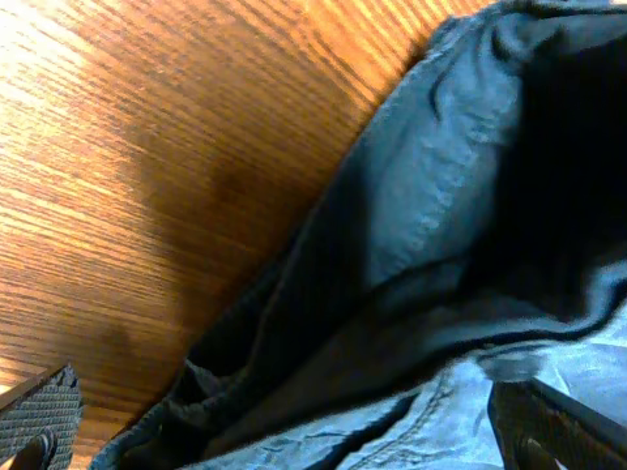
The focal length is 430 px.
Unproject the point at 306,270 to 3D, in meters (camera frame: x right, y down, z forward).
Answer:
(-0.003, 0.012, 0.139)

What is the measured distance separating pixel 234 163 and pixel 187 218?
0.84 inches

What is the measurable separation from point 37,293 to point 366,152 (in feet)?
0.34

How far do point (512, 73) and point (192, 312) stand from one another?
0.419 ft

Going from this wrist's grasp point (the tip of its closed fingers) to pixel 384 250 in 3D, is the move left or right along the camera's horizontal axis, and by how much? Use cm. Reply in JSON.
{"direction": "right", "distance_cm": 3.1}

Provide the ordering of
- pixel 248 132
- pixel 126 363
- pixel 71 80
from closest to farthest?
pixel 71 80 < pixel 248 132 < pixel 126 363

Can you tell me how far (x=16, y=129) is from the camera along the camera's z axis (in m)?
0.09

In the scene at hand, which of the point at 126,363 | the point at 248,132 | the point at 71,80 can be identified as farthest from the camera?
the point at 126,363

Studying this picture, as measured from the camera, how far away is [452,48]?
0.13 m

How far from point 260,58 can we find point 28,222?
0.243 feet

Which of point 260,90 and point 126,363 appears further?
point 126,363

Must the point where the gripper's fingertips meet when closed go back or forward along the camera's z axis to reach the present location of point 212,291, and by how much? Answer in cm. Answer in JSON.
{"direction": "forward", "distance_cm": 4.3}

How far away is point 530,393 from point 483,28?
10.3cm

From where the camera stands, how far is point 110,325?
129mm

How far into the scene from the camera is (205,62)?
105 millimetres

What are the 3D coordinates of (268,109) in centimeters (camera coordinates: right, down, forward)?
(-1.3, -3.5, 11.7)

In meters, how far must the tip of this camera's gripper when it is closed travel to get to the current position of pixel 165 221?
0.06

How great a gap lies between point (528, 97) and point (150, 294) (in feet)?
0.44

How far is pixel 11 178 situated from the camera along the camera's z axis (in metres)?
0.10

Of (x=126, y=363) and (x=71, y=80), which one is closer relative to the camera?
(x=71, y=80)

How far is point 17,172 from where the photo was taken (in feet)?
0.32

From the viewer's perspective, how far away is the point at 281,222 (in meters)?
0.14

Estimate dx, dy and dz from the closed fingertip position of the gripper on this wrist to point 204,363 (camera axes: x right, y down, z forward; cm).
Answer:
(-3.1, 1.1, 5.0)

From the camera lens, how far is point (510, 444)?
0.295 feet

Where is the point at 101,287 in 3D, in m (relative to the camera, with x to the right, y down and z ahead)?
(-0.063, 0.016, 0.122)

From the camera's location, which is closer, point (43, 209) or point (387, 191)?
point (43, 209)

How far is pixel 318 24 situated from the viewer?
11.2cm
